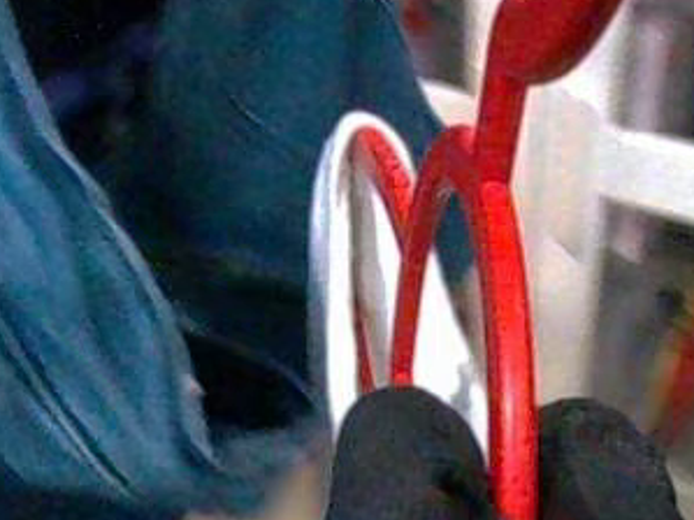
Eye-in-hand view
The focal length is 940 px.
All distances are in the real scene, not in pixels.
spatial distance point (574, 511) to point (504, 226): 1.2 inches
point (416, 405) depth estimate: 3.4 inches
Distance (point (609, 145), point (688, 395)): 13.8 inches
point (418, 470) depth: 3.0 inches
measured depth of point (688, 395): 38.4 inches
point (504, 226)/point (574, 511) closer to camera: Point (574, 511)
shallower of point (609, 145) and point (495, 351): Point (495, 351)
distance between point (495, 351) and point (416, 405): 0.3 inches
